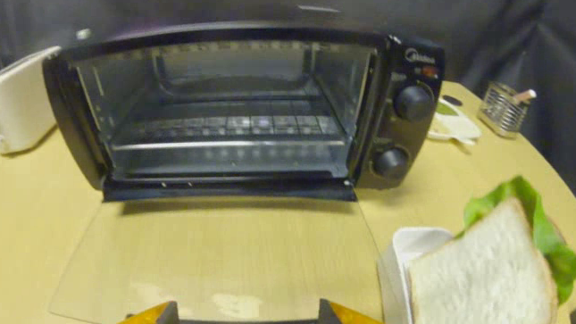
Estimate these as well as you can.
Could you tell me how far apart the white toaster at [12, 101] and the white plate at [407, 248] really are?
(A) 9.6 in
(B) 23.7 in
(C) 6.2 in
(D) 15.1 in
B

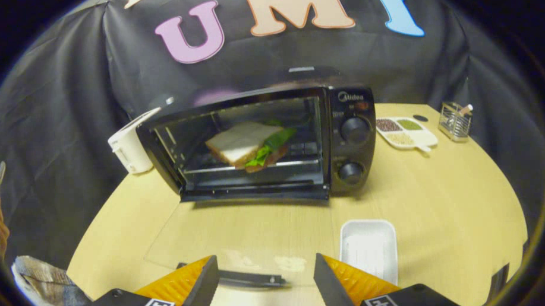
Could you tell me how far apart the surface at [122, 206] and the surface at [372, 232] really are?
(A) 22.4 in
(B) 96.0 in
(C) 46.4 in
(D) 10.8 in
A

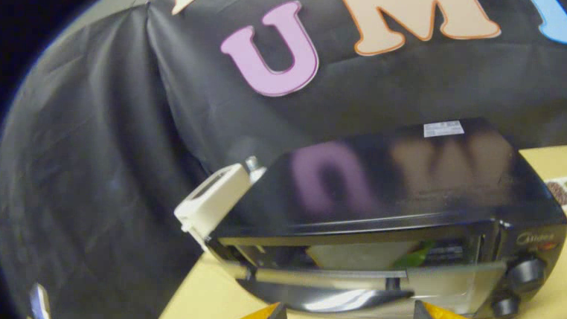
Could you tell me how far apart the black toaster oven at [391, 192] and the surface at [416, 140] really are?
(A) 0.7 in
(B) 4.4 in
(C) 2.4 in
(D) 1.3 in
B

